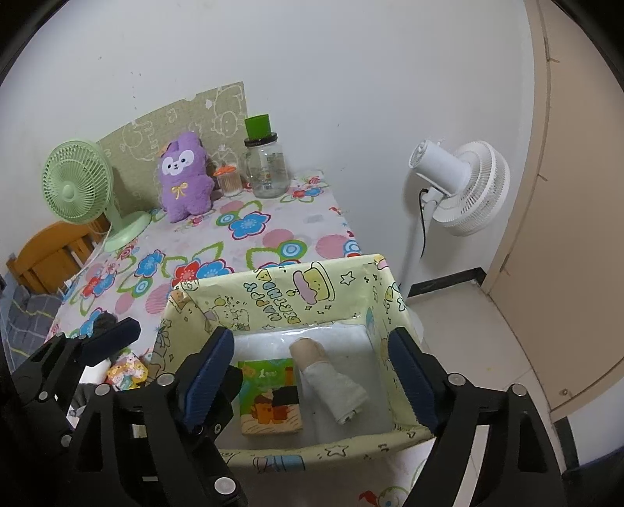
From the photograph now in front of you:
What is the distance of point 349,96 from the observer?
20.01 inches

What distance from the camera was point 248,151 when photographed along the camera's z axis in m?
0.46

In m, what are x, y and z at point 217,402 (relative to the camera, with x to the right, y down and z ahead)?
(-0.041, 0.059, 0.088)

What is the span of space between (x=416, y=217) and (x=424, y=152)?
1.166ft

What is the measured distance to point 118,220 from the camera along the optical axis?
0.49 meters

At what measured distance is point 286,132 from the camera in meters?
0.56

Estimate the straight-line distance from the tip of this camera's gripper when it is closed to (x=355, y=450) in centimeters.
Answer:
7.2

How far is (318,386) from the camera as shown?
196mm

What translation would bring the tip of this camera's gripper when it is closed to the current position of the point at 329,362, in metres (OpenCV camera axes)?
(0.017, 0.054, 0.086)

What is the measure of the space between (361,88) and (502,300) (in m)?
1.18

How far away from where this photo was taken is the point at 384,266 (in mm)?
194

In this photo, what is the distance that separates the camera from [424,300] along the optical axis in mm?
1149

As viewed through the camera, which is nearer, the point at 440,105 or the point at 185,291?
the point at 185,291

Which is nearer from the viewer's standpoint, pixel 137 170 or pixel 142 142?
pixel 142 142

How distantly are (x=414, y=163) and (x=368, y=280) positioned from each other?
0.48 metres

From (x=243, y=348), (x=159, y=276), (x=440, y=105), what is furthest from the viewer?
(x=440, y=105)

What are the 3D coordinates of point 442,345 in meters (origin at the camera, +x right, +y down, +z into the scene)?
(0.616, 0.364, 0.953)

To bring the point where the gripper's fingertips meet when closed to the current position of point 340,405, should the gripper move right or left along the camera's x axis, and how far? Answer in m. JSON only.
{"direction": "right", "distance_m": 0.024}

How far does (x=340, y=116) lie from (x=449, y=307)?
1.04 m

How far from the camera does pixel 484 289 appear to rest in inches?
42.80

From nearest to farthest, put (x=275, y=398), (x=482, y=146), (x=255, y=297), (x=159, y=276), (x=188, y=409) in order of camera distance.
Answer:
(x=188, y=409)
(x=275, y=398)
(x=255, y=297)
(x=159, y=276)
(x=482, y=146)

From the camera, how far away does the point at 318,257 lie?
360 mm

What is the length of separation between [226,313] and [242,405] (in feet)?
0.30

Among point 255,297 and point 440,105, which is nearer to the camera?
point 255,297

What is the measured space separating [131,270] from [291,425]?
0.44m

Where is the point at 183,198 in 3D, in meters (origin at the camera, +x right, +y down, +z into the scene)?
(-0.293, -0.159, 0.486)

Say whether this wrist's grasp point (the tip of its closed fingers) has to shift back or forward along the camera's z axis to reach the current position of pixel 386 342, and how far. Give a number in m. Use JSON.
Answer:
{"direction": "forward", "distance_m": 0.053}
